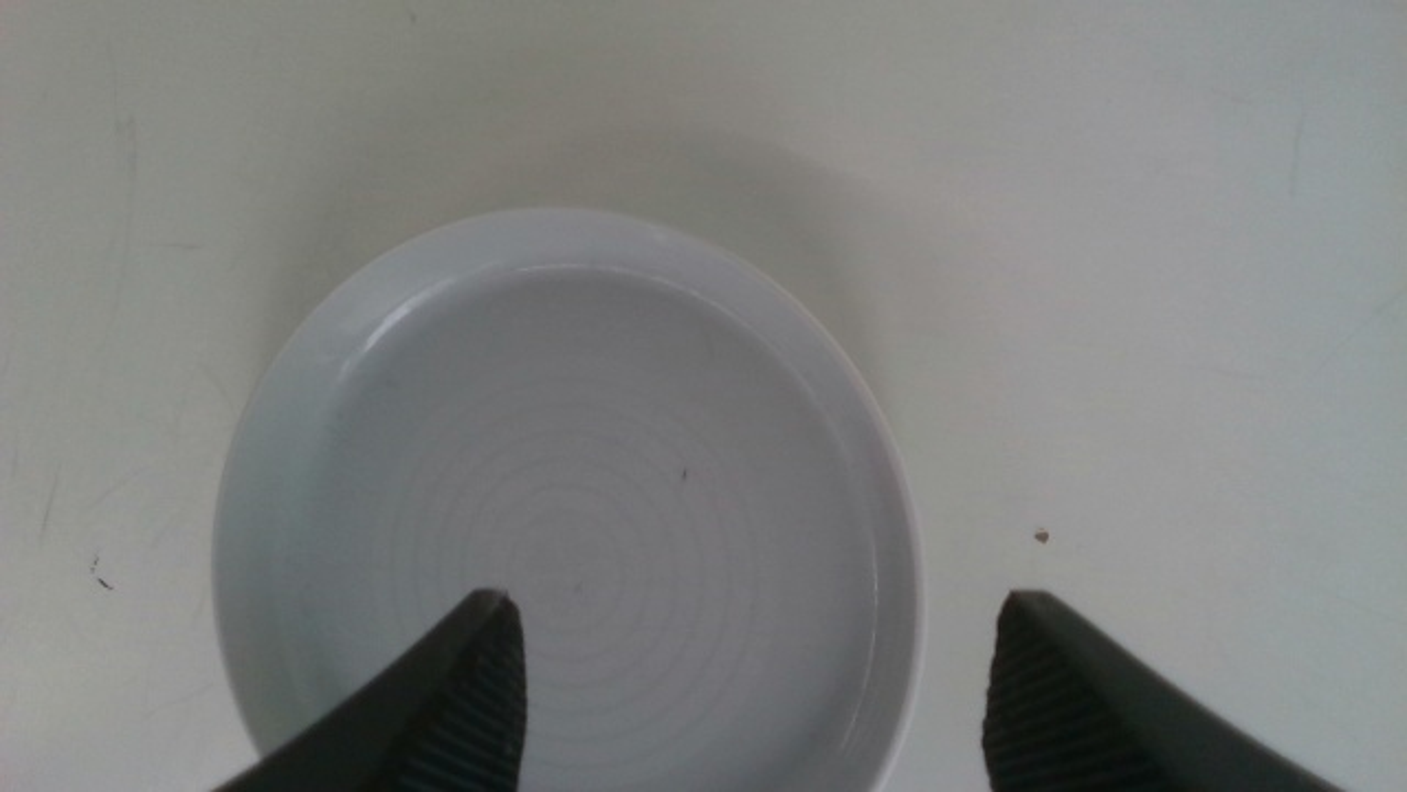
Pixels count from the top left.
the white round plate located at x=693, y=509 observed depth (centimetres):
24.4
